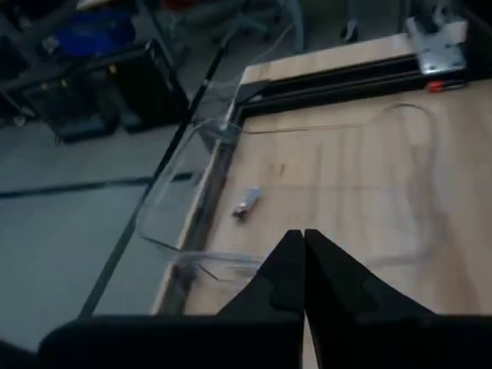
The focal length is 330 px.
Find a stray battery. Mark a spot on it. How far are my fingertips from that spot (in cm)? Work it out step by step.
Where the fingertips would meet: at (300, 245), depth ~ 11.0 cm
Stray battery: at (252, 194), depth ~ 42.7 cm
Forward = object depth - fingertip depth = 42.7 - 11.0 = 31.7 cm
Right of the fingertips ~ -3.2 cm
Down from the fingertips ~ -1.0 cm
Straight-line distance = sqrt(forward**2 + right**2 + down**2) = sqrt(31.7**2 + (-3.2)**2 + (-1.0)**2) = 31.9 cm
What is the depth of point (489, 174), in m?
0.345
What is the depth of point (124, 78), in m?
2.144
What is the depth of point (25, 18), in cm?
328.0
